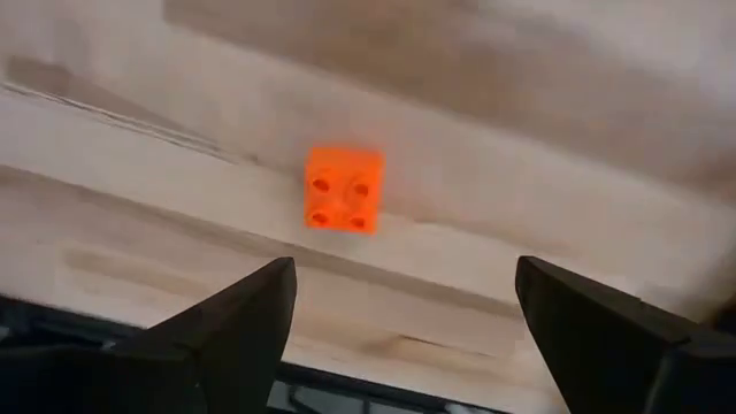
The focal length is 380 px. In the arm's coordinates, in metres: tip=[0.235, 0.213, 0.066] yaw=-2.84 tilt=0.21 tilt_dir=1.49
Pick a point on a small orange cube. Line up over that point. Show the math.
Small orange cube: pixel (343, 188)
Where the gripper would land: (412, 171)
Offset right in the image ≈ -0.028 m
Offset up in the image ≈ 0.002 m
Image right, in the arm's axes = (cos(yaw), sin(yaw)) = (cos(-2.84), sin(-2.84)) = (-0.955, -0.297)
Image up, in the arm's axes = (-sin(yaw), cos(yaw)) = (0.297, -0.955)
Move = offset right * image right + offset up * image up = -0.028 * (-0.955, -0.297) + 0.002 * (0.297, -0.955) = (0.027, 0.006) m
Target = tip + move = (0.235, 0.213) + (0.027, 0.006) = (0.262, 0.219) m
Length of the move = sqrt(0.027^2 + 0.006^2) = 0.028 m
Lined up already (within 0.02 m)? 0.028 >= 0.02, so no
